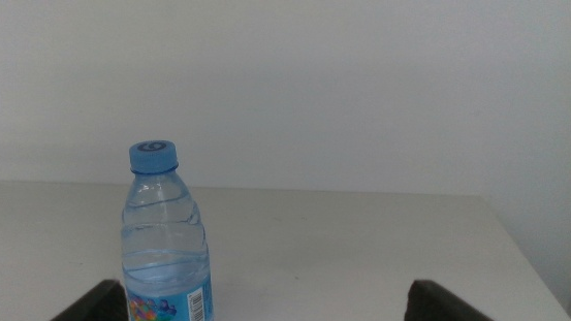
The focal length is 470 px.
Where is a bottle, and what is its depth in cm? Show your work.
Pixel: (163, 232)
Endpoints: (122, 254), (207, 243)
Size in the image = √((207 - 122)² + (254 - 243)²) = 86 px
Physical size ≈ 6.0 cm
Depth = focal length · physical size / size in the image = 470 · 6.0 / 86 = 32.8 cm
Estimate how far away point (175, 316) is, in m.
0.337
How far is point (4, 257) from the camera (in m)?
0.502
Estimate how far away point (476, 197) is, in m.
0.621
